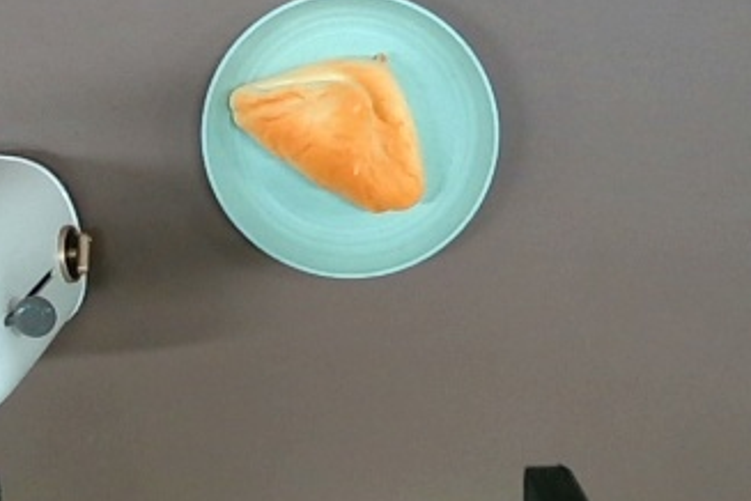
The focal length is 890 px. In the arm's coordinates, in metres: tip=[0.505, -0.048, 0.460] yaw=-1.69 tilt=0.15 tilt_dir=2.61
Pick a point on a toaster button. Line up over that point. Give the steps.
Toaster button: at (33, 315)
Spot straight below the gripper: (354, 61)
Error right in the image ≈ -0.179 m
Error up in the image ≈ -0.121 m
Image right, in the arm's axes = (cos(yaw), sin(yaw)) = (cos(-1.69), sin(-1.69)) = (-0.119, -0.993)
Image up, in the arm's axes = (-sin(yaw), cos(yaw)) = (0.993, -0.119)
Move = error right × image right + error up × image up = -0.179 × (-0.119, -0.993) + (-0.121) × (0.993, -0.119) = (-0.099, 0.192) m
Target = tip + move = (0.505, -0.048) + (-0.099, 0.192) = (0.406, 0.144) m
Distance to move = √((-0.099)² + 0.192²) = 0.216 m
Already lined up (within 0.02 m)? 0.216 ≥ 0.02, so no
